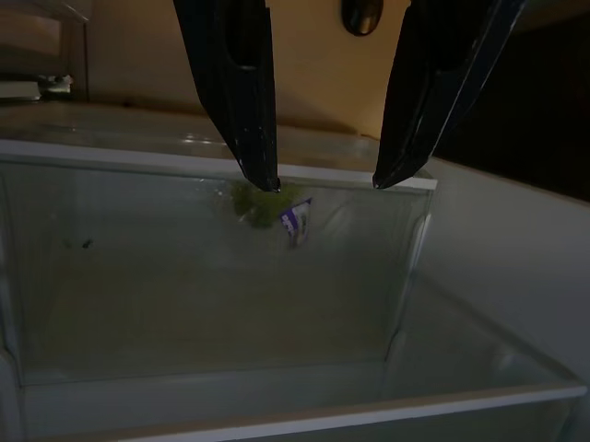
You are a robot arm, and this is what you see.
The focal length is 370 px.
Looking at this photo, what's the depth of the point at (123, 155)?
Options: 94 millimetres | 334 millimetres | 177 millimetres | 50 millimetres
334 millimetres
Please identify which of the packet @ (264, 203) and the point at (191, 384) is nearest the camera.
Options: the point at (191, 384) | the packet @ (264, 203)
the point at (191, 384)
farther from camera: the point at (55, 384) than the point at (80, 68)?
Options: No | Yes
No
